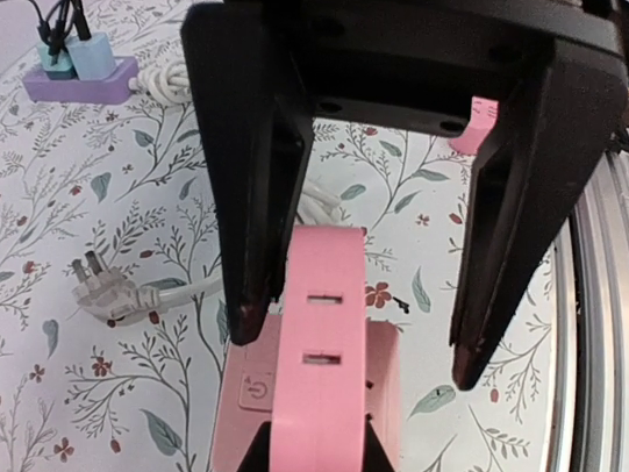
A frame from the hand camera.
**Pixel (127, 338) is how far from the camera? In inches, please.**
8.7 inches

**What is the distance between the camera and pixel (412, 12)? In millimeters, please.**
66 millimeters

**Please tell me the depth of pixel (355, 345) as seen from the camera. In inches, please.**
2.8 inches

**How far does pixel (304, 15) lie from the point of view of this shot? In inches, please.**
3.0 inches

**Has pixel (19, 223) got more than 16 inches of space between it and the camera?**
no

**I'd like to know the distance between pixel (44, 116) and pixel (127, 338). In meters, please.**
0.300 meters

